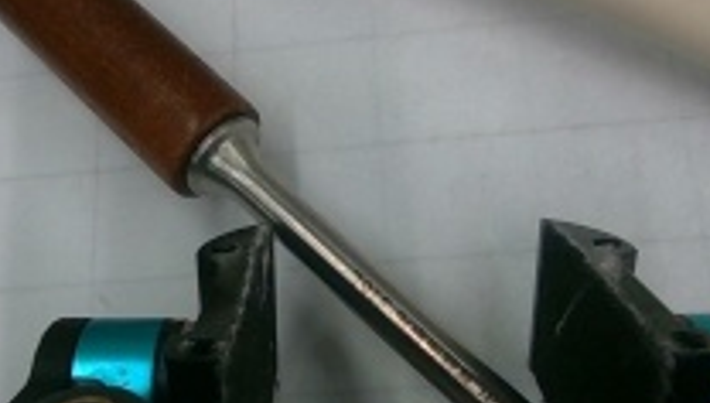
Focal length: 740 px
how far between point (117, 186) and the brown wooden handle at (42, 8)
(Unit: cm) 3.0 cm.
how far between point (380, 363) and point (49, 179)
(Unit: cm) 6.4 cm.
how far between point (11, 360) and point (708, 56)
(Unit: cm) 11.5 cm.
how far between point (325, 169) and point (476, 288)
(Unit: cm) 3.1 cm.
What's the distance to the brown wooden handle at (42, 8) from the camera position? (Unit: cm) 11.5 cm.
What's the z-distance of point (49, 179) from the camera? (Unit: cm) 12.6 cm.
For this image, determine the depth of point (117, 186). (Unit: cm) 12.4 cm.
